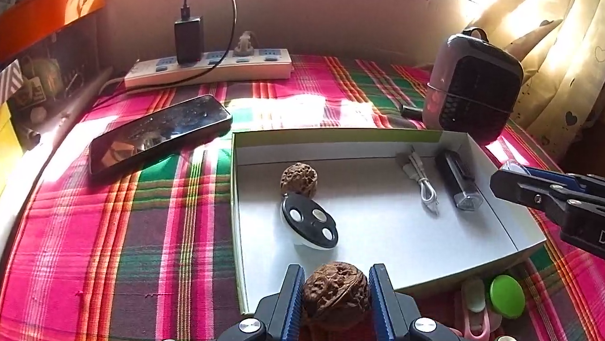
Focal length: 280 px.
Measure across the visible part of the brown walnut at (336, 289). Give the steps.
True size ≈ 2.9 cm
Opposite edges: (336, 261), (336, 330)
Apparent size = 330 − 261 = 69 px
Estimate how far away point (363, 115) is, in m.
0.322
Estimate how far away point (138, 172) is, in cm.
20.2
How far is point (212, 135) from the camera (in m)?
0.250
